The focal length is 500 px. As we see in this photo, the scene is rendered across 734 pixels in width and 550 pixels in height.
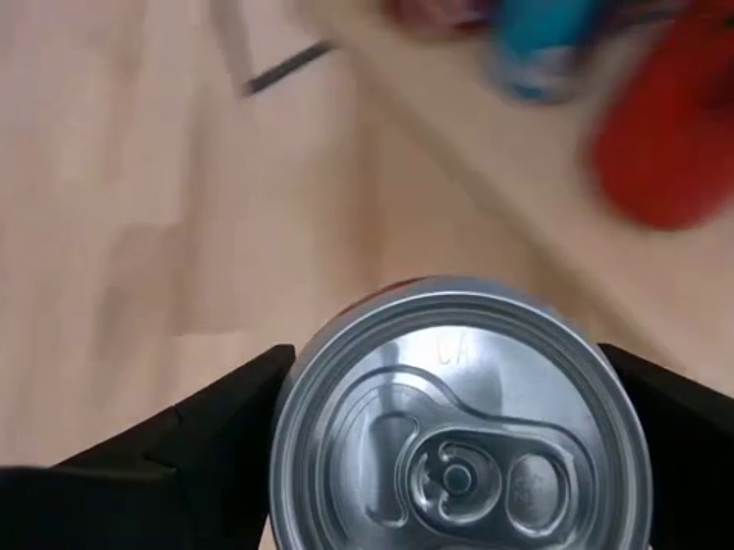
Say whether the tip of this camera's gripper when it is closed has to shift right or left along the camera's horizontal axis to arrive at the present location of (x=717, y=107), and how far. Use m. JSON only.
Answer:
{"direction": "right", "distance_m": 0.089}

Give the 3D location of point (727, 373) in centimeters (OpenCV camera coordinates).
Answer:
(14.2, 3.9, 18.4)

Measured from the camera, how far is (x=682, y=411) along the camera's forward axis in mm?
72

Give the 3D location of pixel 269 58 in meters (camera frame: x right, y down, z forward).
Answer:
(-0.079, -0.177, 0.414)

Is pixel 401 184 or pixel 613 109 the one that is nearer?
pixel 613 109

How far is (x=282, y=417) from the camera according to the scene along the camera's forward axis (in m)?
0.078

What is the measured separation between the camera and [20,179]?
0.371 meters

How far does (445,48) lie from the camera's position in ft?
0.780

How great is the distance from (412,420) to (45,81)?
0.447 metres

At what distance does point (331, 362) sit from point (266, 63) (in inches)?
15.29

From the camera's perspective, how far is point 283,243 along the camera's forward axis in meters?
0.357

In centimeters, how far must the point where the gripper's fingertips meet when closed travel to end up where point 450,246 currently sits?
25.7

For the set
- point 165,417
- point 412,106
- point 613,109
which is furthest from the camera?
point 412,106

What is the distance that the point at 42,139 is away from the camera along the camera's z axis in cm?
38.3

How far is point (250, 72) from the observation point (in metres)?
0.409

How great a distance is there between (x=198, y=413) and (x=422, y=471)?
0.035 metres

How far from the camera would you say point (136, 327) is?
1.096ft

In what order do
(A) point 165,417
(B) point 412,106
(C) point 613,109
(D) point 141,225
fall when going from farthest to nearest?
(D) point 141,225, (B) point 412,106, (C) point 613,109, (A) point 165,417

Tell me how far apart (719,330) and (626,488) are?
0.156 metres

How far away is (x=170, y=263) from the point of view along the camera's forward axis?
1.150 ft

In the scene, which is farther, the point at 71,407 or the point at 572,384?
the point at 71,407

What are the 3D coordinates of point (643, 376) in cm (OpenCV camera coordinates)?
(4.9, 1.8, 8.4)

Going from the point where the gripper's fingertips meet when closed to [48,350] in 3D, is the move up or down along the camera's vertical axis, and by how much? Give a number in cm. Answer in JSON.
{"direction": "down", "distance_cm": 2.9}

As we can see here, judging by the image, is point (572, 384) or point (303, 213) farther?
point (303, 213)

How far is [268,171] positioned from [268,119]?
4.7 cm

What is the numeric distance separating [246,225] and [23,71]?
0.731 feet

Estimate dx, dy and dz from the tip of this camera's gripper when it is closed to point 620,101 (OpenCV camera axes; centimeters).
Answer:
(7.7, -8.5, 7.4)
